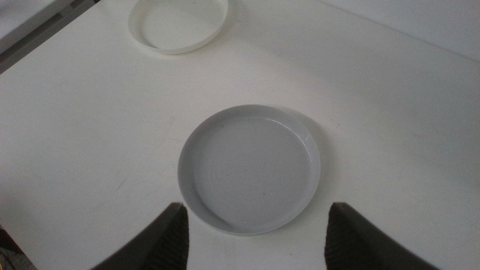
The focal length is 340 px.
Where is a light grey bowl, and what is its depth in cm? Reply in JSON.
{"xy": [249, 169], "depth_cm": 44.4}
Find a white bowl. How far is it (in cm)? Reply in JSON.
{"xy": [178, 24], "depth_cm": 62.0}
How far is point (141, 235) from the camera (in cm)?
9.1
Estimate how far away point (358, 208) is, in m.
0.401
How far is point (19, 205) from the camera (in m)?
0.469
